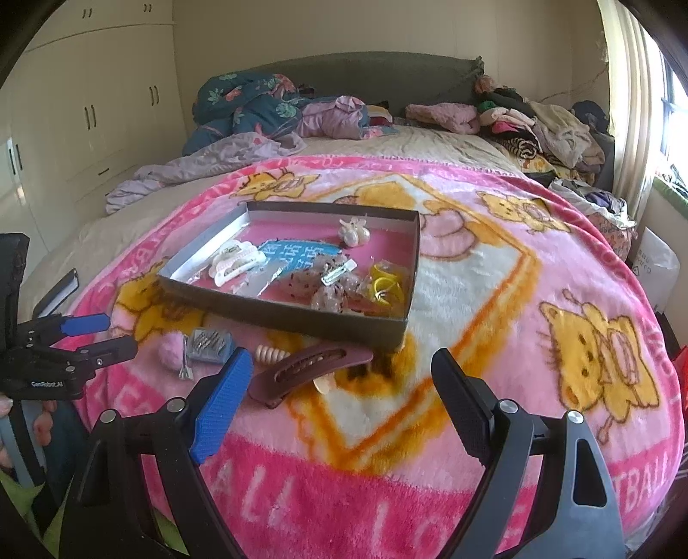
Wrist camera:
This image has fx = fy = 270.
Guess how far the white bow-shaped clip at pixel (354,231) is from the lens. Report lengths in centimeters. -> 35.6cm.
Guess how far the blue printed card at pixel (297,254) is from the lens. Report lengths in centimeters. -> 35.4cm.
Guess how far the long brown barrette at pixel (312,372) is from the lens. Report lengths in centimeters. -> 19.8cm.
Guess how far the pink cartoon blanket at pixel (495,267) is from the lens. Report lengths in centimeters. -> 31.4cm.
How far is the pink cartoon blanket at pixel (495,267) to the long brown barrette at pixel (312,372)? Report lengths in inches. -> 10.8in.
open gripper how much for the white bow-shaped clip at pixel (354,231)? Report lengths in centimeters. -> 4.1cm.
